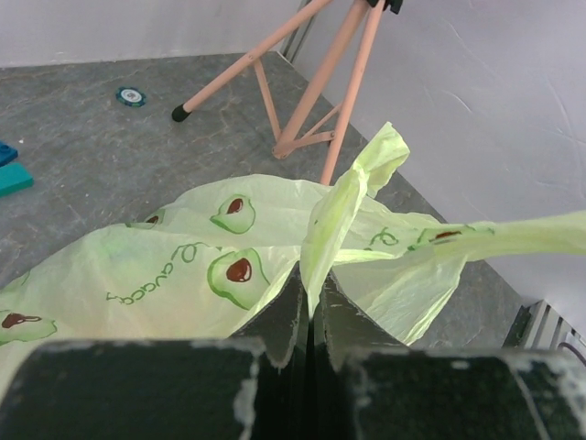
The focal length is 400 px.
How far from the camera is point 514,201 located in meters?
0.681

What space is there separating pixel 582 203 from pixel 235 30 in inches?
26.44

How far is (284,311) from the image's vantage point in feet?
0.314

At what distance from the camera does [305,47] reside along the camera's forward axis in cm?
85.4

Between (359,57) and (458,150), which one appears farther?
(458,150)

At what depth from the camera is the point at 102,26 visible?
56.3 cm

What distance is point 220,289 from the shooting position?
30.1cm

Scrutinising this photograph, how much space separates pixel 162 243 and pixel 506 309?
581mm

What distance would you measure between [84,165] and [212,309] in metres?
0.287

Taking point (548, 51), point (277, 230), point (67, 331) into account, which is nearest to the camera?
point (67, 331)

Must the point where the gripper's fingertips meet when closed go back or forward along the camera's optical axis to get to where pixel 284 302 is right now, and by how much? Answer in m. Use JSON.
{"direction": "back", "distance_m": 0.047}

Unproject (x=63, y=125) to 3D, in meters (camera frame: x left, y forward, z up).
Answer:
(0.278, 0.498, 0.115)

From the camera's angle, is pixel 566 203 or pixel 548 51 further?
pixel 566 203

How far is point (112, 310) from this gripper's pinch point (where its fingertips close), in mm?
214

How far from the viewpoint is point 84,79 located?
560mm

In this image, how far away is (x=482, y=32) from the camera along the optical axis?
0.623 m

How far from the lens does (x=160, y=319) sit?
11.64 inches

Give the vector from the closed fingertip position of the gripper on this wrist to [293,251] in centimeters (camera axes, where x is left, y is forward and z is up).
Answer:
(0.7, 17.1, -0.6)

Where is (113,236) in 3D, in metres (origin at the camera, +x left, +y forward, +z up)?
(0.151, 0.345, -0.014)

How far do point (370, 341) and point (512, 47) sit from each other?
688 millimetres

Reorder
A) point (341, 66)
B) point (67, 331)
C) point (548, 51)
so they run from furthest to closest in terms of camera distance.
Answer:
point (341, 66) → point (548, 51) → point (67, 331)

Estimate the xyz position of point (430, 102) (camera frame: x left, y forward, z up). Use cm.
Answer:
(-25.5, 71.8, 21.8)

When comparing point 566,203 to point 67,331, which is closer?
point 67,331

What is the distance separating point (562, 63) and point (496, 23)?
119mm

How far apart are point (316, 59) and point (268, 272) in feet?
2.193

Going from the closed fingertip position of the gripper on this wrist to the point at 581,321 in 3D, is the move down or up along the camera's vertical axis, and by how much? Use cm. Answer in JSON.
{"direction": "down", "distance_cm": 16.5}

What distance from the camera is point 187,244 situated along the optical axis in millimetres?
332
